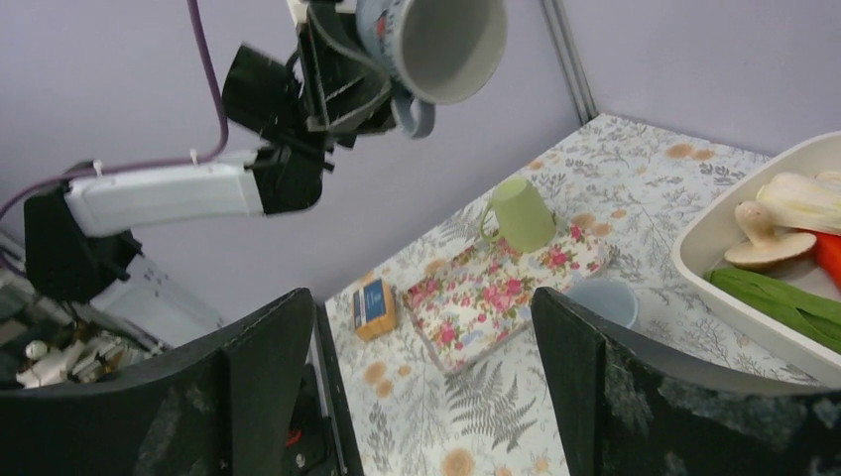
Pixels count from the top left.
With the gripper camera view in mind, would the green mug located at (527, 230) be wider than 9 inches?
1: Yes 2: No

2

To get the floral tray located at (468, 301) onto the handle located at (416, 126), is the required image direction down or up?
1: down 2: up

2

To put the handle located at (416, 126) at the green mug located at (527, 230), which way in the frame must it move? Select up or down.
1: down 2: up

1

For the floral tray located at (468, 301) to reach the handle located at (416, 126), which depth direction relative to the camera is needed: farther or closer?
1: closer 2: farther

1

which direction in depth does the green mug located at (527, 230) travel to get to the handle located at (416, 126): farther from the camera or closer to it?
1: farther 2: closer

2

